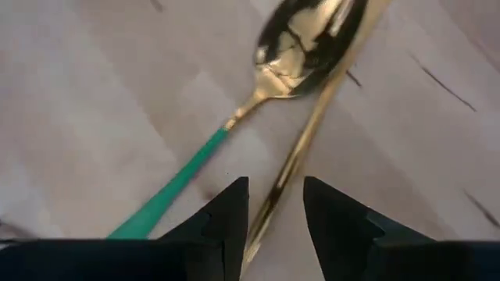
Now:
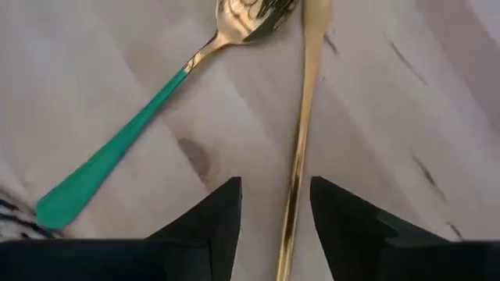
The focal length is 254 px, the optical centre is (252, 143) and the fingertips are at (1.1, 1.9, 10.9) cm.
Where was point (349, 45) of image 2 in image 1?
[374, 76]
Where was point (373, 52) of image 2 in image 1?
[403, 80]
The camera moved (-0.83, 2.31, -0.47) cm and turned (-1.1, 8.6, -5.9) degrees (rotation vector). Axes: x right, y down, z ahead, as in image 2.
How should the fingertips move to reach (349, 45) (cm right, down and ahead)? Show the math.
Match in image 1: (374, 76)
Lens distortion: small
With the camera's turn undone = (374, 76) rotated by (1.1, -8.6, 5.9) degrees = (336, 85)
Shift in y = 85 − 45 = 40 px
Pixels from centre = 85 − 143 = -58 px
Depth = (focal length × move down − pixels from centre × move ahead) / shift = (254 × 2.31 − (-58) × (-0.47)) / 40 = (586.74 − 27.26) / 40 = 559.48 / 40 = 14.0 cm
Right of the camera = (x − centre x) × depth / focal length = (349 − 252) × 14.0 / 254 = 5.3 cm
Down from the camera = (y − centre y) × depth / focal length = (45 − 143) × 14.0 / 254 = -5.4 cm
From the fingertips = (right, down, depth) − fingertips = (5.3, -5.4, 14.0) − (1.1, 1.9, 10.9) = (4.2, -7.3, 3.1) cm
If I closed now, would that point be between the fingertips? no
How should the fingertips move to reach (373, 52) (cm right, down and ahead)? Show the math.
Match in image 1: (403, 80)
Lens distortion: small
With the camera's turn undone = (403, 80) rotated by (1.1, -8.6, 5.9) degrees = (361, 93)
Shift in y = 93 − 52 = 41 px
Pixels from centre = 93 − 143 = -50 px
Depth = (focal length × move down − pixels from centre × move ahead) / shift = (254 × 2.31 − (-50) × (-0.47)) / 41 = (586.74 − 23.5) / 41 = 563.24 / 41 = 13.7 cm
Right of the camera = (x − centre x) × depth / focal length = (373 − 252) × 13.7 / 254 = 6.5 cm
Down from the camera = (y − centre y) × depth / focal length = (52 − 143) × 13.7 / 254 = -4.9 cm
From the fingertips = (right, down, depth) − fingertips = (6.5, -4.9, 13.7) − (1.1, 1.9, 10.9) = (5.4, -6.8, 2.8) cm
If I closed now, would that point be between the fingertips? no
